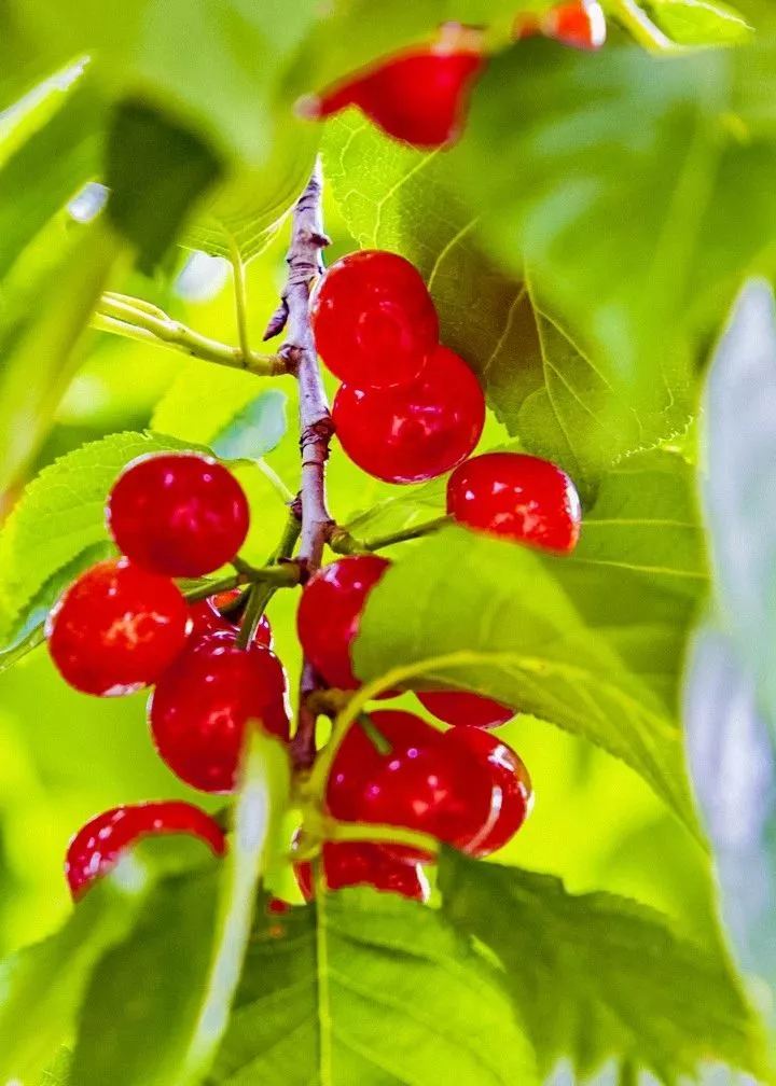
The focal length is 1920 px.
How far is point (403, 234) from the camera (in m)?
0.259
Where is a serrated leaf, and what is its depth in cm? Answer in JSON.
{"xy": [487, 304], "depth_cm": 25.5}
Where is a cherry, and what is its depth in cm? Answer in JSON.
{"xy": [410, 94], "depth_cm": 20.3}
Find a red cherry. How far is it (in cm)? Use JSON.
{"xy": [411, 781], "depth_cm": 22.9}
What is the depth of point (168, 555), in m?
0.241
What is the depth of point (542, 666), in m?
0.212
